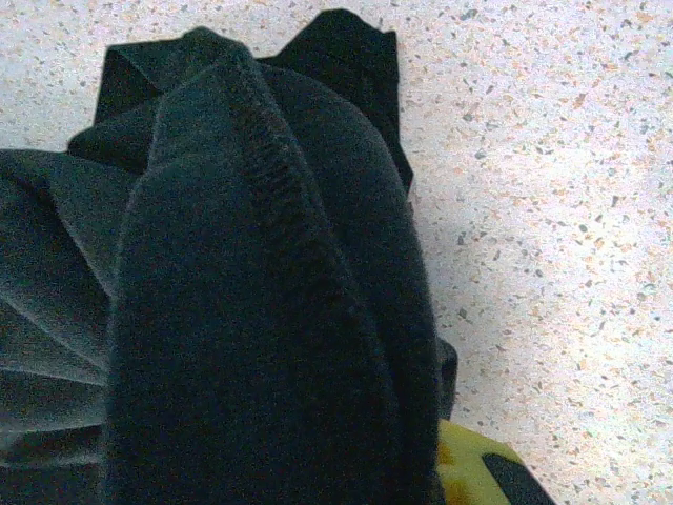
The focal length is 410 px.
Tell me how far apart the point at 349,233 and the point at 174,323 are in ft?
0.104

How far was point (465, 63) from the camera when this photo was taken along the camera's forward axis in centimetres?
17.6

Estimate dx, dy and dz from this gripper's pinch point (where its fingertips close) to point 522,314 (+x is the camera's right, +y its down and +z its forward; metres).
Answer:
(0.075, -0.011, 0.078)

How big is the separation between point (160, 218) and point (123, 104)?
0.160m

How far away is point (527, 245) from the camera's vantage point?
0.559 feet

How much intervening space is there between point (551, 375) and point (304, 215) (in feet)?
0.487

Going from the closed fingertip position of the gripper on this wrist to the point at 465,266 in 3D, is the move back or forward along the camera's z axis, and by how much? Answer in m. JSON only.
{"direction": "forward", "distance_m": 0.083}

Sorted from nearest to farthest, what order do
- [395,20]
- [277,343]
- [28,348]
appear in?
[277,343] < [28,348] < [395,20]

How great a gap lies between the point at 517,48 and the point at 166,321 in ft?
0.582

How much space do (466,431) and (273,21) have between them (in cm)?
19.9

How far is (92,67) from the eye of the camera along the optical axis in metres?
0.223

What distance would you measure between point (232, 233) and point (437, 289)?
128 millimetres

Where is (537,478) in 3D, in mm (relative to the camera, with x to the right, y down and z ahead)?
(83, 92, 170)

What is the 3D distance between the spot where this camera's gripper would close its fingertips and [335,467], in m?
0.041

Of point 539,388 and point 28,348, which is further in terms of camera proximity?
point 539,388

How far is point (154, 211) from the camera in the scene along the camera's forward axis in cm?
7.3

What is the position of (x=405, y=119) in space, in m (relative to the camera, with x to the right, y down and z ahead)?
(0.030, -0.061, 0.182)

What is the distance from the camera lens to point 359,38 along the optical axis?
0.600 ft

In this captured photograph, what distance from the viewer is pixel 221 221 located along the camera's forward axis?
0.070 m

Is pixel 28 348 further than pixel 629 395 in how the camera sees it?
No

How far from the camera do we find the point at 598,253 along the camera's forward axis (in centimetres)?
16.4

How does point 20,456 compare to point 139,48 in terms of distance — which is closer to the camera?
point 20,456

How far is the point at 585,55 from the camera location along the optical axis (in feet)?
0.540

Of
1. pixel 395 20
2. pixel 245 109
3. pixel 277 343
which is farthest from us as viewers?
pixel 395 20

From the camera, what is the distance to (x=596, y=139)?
16.4cm

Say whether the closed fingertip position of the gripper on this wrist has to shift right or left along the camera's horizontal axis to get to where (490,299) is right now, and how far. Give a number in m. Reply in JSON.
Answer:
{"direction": "right", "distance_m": 0.063}

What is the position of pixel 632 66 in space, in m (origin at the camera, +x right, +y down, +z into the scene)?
(0.116, -0.075, 0.160)
